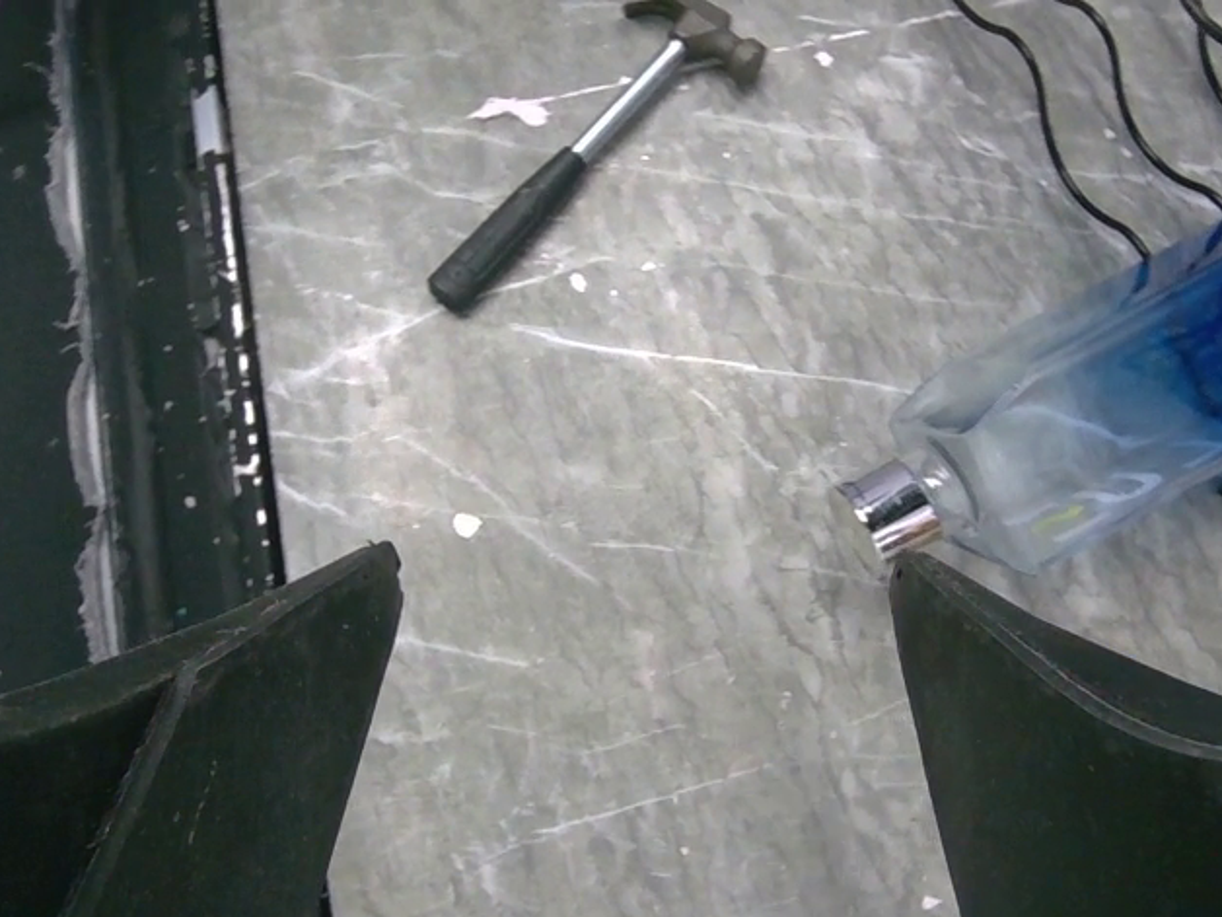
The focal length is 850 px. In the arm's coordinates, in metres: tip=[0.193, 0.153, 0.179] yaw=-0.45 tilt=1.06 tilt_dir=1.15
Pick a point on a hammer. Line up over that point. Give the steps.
Hammer: at (707, 39)
Spot straight below the gripper: (676, 598)
Error right in the picture ~ 0.012 m
Error up in the picture ~ 0.226 m
Picture right, in the arm's axes = (cos(yaw), sin(yaw)) = (cos(-0.45), sin(-0.45)) = (0.900, -0.435)
Picture up, in the arm's axes = (-sin(yaw), cos(yaw)) = (0.435, 0.900)
Move = error right * picture right + error up * picture up = 0.012 * (0.900, -0.435) + 0.226 * (0.435, 0.900) = (0.109, 0.198) m
New position = tip + move = (0.193, 0.153) + (0.109, 0.198) = (0.302, 0.351) m
Length of the move = sqrt(0.109**2 + 0.198**2) = 0.226 m
Lined up before moving (within 0.02 m)? 0.226 >= 0.02, so no
